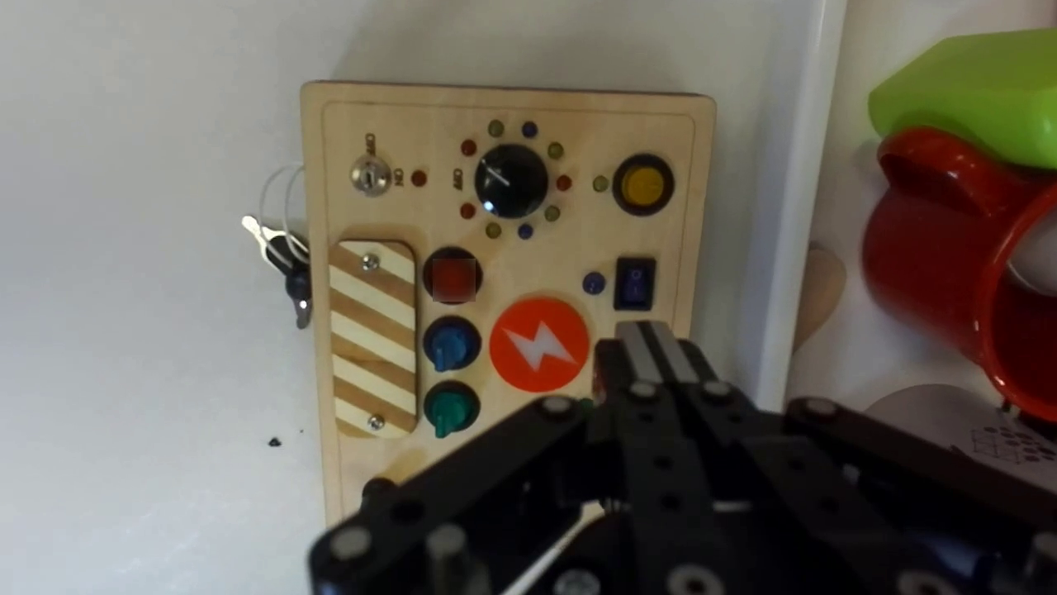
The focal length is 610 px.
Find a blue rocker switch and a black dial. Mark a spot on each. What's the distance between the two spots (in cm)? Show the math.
Blue rocker switch: pixel (634, 284), depth ~ 23.6 cm
Black dial: pixel (511, 182), depth ~ 21.5 cm
Offset across the image ~ 5.9 cm
Depth offset = 23.6 - 21.5 = 2.1 cm
Distance = sqrt(offset across the image**2 + depth offset**2) = sqrt(5.9**2 + 2.1**2) = 6.3 cm
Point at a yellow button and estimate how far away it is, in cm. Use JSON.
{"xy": [644, 187], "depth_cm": 22.5}
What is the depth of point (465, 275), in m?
0.23
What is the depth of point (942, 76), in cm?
21.6
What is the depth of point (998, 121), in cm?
18.7
